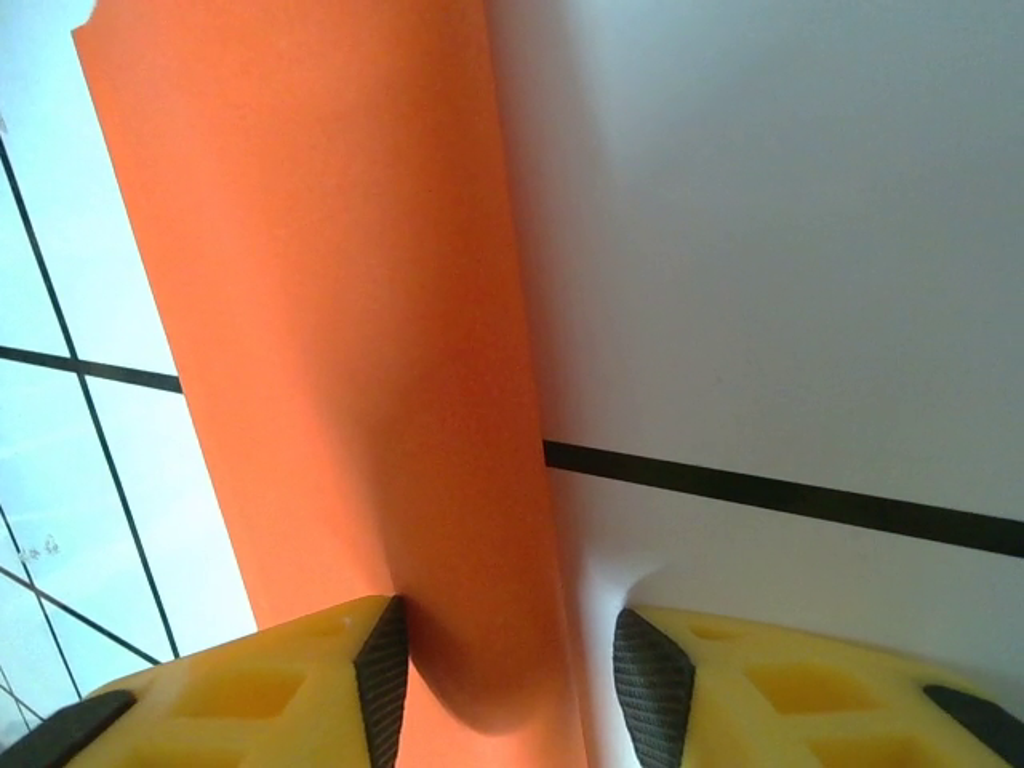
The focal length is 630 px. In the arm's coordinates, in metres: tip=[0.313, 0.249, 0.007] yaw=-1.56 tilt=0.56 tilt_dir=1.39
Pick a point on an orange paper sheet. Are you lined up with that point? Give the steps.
Orange paper sheet: at (304, 144)
Where the gripper would land: (525, 624)
Gap right in the picture ~ -0.026 m
Gap up in the picture ~ 0.067 m
Picture right, in the arm's axes = (cos(yaw), sin(yaw)) = (cos(-1.56), sin(-1.56)) = (0.011, -1.000)
Picture up, in the arm's axes = (-sin(yaw), cos(yaw)) = (1.000, 0.011)
Move = gap right * picture right + gap up * picture up = -0.026 * (0.011, -1.000) + 0.067 * (1.000, 0.011) = (0.067, 0.027) m
New position = tip + move = (0.313, 0.249) + (0.067, 0.027) = (0.380, 0.276) m
Distance to move = sqrt(0.067**2 + 0.027**2) = 0.072 m
Lined up (within 0.02 m)? 0.072 >= 0.02, so no
